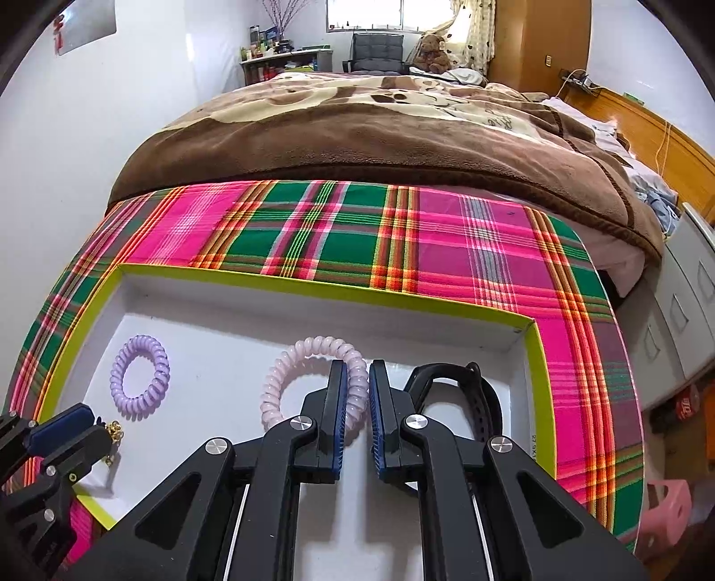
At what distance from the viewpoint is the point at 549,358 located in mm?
137

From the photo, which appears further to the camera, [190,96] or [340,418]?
[190,96]

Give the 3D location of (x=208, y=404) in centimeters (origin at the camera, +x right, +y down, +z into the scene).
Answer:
(-7.8, 5.5, 12.4)

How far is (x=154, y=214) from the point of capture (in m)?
0.248

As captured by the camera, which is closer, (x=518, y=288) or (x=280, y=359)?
(x=280, y=359)

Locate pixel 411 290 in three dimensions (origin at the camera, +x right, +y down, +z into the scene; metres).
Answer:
(0.035, -0.006, 0.170)

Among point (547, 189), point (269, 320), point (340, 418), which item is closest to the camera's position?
point (340, 418)

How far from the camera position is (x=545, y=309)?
159 millimetres

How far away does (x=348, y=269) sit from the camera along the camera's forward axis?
0.595 ft

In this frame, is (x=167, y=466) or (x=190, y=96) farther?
(x=190, y=96)

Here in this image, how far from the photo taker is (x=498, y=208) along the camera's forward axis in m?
0.232

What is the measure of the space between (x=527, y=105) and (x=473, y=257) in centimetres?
116.5

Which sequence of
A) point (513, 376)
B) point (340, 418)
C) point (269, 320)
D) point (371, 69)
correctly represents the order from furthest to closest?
point (371, 69) → point (269, 320) → point (513, 376) → point (340, 418)

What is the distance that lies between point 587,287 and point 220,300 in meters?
0.277

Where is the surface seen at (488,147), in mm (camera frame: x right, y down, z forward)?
(297, -342, 493)

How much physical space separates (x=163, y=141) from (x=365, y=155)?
1.823 feet

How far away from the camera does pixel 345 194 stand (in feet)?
0.784

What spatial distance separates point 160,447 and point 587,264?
352 millimetres

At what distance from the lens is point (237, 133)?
1.700 ft

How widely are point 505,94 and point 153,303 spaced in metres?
1.381

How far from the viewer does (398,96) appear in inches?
27.86

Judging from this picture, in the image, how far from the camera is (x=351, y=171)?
1.623 ft

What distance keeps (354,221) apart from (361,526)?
0.670 ft
